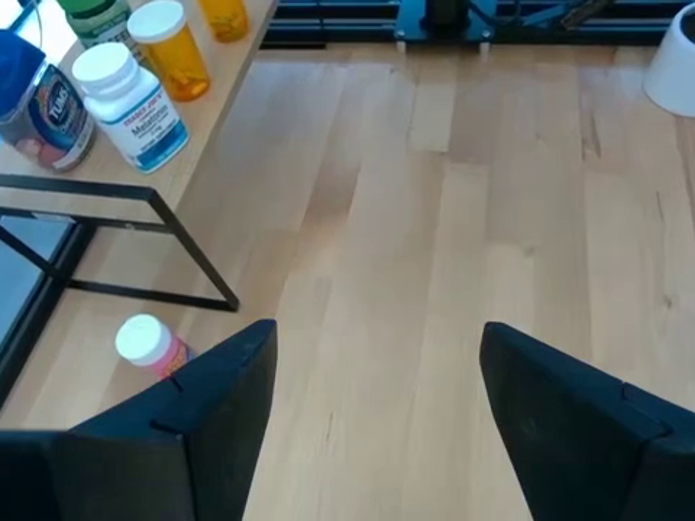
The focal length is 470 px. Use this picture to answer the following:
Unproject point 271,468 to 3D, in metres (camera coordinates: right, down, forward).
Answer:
(-0.062, 0.168, 0.375)

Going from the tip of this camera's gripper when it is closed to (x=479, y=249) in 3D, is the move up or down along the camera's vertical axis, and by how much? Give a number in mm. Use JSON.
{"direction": "up", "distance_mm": 30}

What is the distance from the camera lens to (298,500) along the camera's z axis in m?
0.362

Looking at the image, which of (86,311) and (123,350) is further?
(86,311)

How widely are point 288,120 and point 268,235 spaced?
167 millimetres

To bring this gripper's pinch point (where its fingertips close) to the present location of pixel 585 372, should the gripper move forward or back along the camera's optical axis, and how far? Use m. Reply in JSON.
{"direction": "back", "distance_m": 0.031}

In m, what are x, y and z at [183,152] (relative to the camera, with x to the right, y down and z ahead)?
(-0.128, -0.084, 0.361)

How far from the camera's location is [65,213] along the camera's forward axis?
1.098 feet

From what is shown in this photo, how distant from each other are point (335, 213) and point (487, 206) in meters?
0.156

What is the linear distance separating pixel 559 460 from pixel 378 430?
0.325 meters

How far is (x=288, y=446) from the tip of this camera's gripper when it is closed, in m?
0.309

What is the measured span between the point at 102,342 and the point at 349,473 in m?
0.270

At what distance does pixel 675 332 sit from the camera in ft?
1.297

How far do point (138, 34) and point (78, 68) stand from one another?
6.5cm

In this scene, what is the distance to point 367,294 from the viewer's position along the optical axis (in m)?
0.445

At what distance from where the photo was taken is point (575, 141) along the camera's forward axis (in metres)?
0.507

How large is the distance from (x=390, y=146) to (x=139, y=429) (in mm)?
503

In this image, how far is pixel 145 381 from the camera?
1.395 feet

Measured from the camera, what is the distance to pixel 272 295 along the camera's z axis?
0.455 m

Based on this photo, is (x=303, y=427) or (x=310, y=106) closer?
(x=303, y=427)

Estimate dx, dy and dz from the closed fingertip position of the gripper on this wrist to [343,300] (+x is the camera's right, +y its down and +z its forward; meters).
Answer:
(-0.012, 0.018, 0.334)

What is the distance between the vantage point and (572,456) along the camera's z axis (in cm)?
7.1

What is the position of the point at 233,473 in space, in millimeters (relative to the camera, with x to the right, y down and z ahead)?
(-19, 36, 77)

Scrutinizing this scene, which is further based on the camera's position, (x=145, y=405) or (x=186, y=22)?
(x=186, y=22)

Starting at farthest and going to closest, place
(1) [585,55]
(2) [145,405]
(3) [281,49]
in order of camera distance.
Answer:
1. (3) [281,49]
2. (1) [585,55]
3. (2) [145,405]

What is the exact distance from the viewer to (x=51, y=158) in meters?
0.347

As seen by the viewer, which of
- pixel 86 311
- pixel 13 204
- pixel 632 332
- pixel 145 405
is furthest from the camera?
pixel 86 311
